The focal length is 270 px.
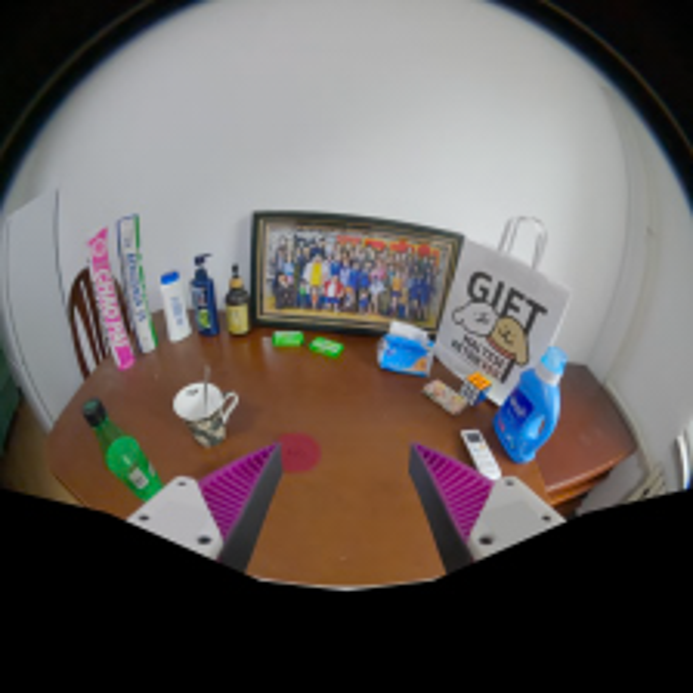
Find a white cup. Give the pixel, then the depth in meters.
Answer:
[202, 403], 0.454 meters

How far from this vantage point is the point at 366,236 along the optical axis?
0.72 meters

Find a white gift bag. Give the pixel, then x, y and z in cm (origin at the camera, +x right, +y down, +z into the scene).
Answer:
(499, 326), at (36.3, -4.6, 57.0)

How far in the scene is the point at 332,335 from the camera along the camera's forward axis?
816 millimetres

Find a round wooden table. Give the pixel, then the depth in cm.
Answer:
[341, 419], 54.5 cm

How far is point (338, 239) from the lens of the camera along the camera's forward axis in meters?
0.72

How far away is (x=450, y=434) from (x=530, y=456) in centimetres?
19.6

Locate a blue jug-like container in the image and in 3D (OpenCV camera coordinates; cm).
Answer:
(533, 419), at (37.3, 14.7, 43.0)

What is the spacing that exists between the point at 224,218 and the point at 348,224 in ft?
1.28

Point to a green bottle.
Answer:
(125, 459)

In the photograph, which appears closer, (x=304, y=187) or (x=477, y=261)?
(x=477, y=261)

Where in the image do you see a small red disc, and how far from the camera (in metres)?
(301,453), 0.463 metres

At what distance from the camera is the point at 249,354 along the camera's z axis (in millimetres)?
696

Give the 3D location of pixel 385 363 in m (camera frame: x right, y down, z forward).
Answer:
(0.097, 0.045, 0.684)

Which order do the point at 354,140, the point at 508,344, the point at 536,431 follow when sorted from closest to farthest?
the point at 536,431
the point at 508,344
the point at 354,140

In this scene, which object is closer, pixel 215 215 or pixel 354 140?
pixel 354 140

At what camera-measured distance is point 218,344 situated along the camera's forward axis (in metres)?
0.71

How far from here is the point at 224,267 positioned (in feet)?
2.62

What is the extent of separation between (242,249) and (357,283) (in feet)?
1.24

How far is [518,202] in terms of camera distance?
692mm

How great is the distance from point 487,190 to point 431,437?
765 mm

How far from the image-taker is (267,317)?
803mm

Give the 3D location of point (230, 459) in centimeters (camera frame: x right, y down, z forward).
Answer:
(-21.1, 20.6, 42.6)
